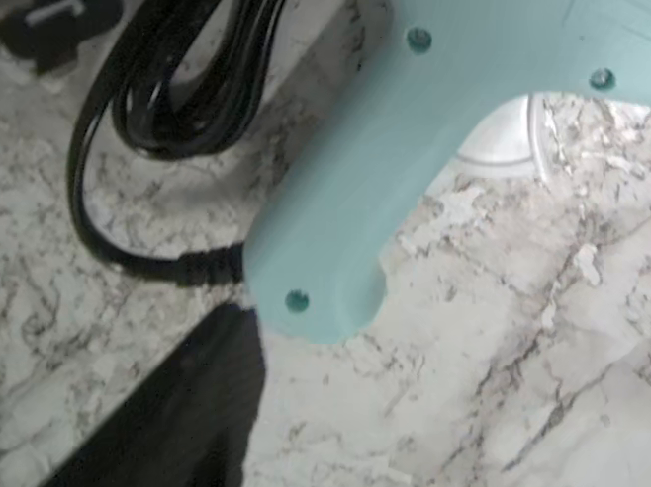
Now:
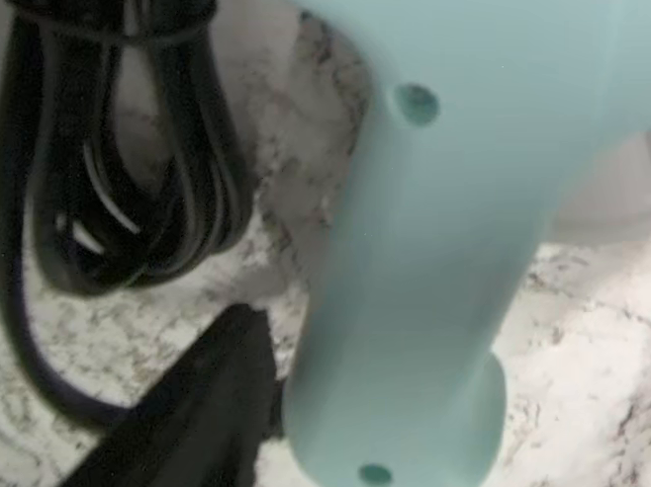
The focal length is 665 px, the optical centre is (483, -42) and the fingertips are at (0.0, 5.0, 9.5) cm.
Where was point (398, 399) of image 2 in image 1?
[330, 243]
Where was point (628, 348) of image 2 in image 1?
[498, 311]
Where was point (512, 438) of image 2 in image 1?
[397, 385]
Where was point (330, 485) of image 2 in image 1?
[265, 307]
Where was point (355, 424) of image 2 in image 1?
[296, 259]
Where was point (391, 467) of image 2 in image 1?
[309, 295]
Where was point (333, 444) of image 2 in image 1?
[276, 273]
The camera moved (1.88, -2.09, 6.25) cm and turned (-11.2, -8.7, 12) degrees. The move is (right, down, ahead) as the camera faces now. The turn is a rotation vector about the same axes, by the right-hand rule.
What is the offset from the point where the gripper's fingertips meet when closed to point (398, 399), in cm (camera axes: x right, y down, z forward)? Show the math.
Match in image 1: (330, 243)
Lens distortion: small
Without the rotation = (330, 243) rotated by (11.2, 8.7, -12) degrees = (484, 110)
Parallax in y = 110 - 399 = -289 px
Pixels from centre = 110 - (-42) = 152 px
Depth = (focal length * move down - pixels from centre * move ahead) / parallax = (665 * (-2.09) - 152 * 6.25) / (-289) = (-1389.85 - 950) / (-289) = -2339.85 / (-289) = 8.1 cm
Right of the camera ≈ -1.1 cm
Down from the camera ≈ 5.0 cm
Offset = (right, down, depth) - fingertips = (-1.1, 5.0, 8.1) - (0.0, 5.0, 9.5) = (-1.1, 0.0, -1.4) cm
Would closing now pinch that exact spot? yes
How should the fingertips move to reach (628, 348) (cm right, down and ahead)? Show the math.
Match in image 1: (498, 311)
Lens distortion: small
Without the rotation = (498, 311) rotated by (11.2, 8.7, -12) degrees = (651, 144)
Parallax in y = 144 - 348 = -204 px
Pixels from centre = 144 - (-42) = 186 px
Depth = (focal length * move down - pixels from centre * move ahead) / parallax = (665 * (-2.09) - 186 * 6.25) / (-204) = (-1389.85 - 1162.5) / (-204) = -2552.35 / (-204) = 12.5 cm
Right of the camera ≈ 2.7 cm
Down from the camera ≈ 6.9 cm
Offset = (right, down, depth) - fingertips = (2.7, 6.9, 12.5) - (0.0, 5.0, 9.5) = (2.7, 1.9, 3.0) cm
Would closing now pinch that exact spot? no
